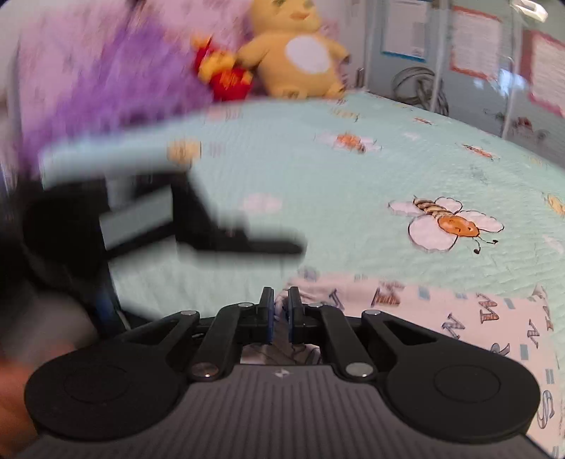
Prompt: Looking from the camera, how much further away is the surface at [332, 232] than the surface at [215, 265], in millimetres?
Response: 48 millimetres behind.

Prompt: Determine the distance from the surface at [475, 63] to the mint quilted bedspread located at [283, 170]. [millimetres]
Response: They're about 2179 millimetres apart.

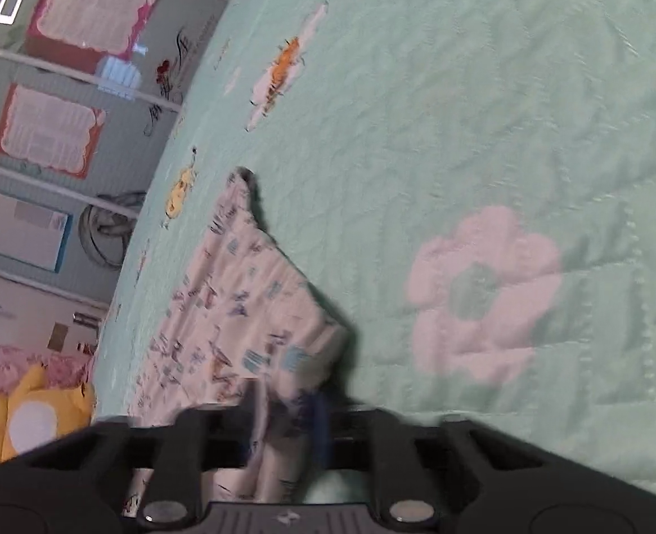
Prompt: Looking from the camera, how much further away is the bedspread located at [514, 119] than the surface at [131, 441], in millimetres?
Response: 39 millimetres behind.

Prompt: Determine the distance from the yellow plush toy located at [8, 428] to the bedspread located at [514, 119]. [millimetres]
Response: They're about 1568 millimetres apart.

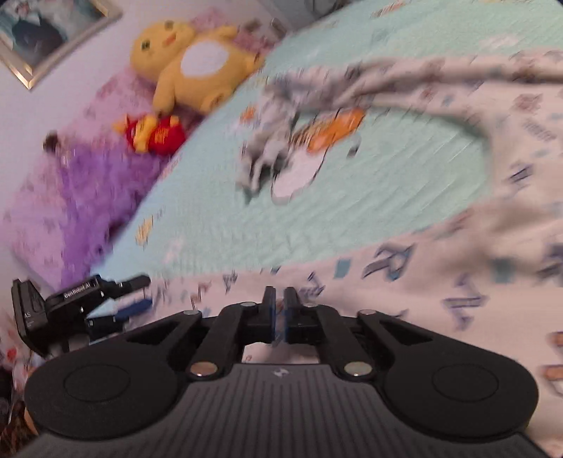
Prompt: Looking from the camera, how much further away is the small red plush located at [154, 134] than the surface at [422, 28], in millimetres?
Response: 610 millimetres behind.

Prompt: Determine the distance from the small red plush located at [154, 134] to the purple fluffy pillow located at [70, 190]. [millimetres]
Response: They're about 403 millimetres apart.

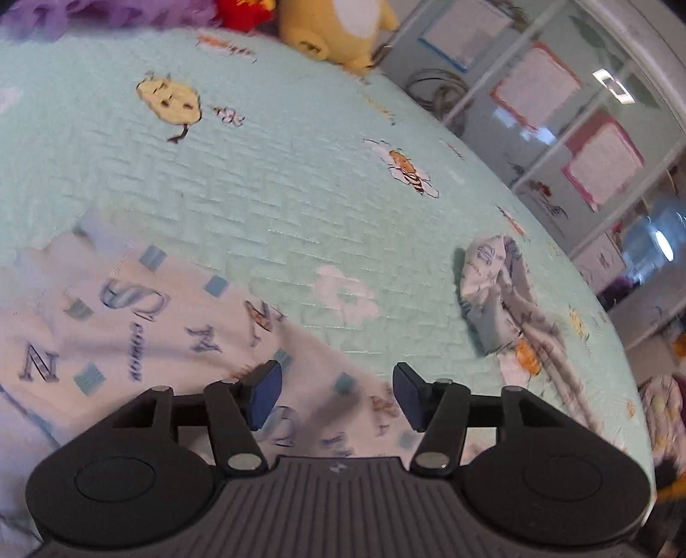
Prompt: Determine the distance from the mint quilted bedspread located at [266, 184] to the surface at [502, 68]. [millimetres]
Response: They're about 2190 millimetres apart.

